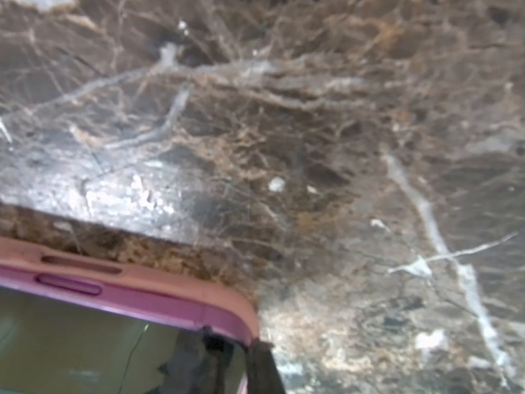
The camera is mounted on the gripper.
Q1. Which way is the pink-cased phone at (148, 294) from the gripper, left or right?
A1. Left.

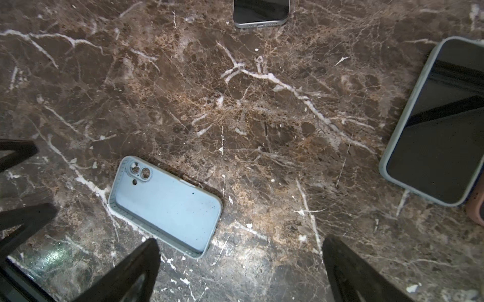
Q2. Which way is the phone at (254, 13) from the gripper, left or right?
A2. Right.

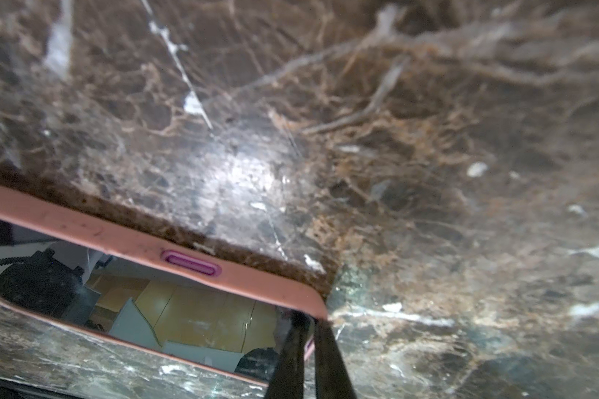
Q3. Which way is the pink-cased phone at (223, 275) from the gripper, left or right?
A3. Left.

